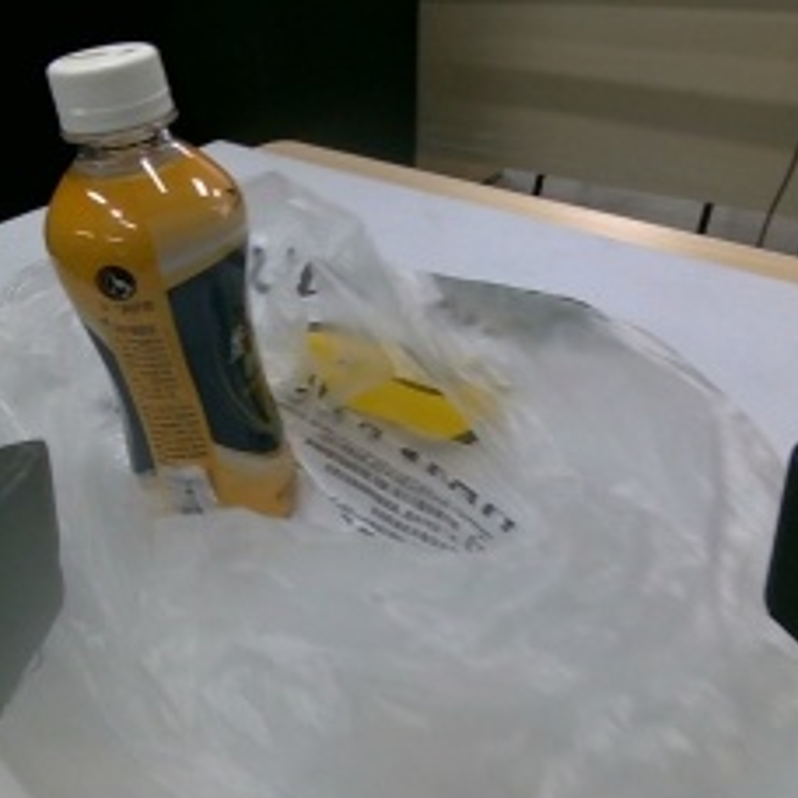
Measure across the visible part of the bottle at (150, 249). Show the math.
True span: about 14.3 cm
Opposite edges: (112, 47), (199, 504)
Apparent span = sqrt((199 - 112)^2 + (504 - 47)^2) = 465 px
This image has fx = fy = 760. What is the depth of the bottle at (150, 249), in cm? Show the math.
Distance from the camera = focal length * true span / apparent span = 760 * 14.3 / 465 = 23.4 cm
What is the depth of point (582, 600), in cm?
24.1
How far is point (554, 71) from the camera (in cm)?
154.3
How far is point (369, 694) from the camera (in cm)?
22.0
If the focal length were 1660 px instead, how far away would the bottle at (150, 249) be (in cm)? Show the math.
Distance from the camera = focal length * true span / apparent span = 1660 * 14.3 / 465 = 51.0 cm
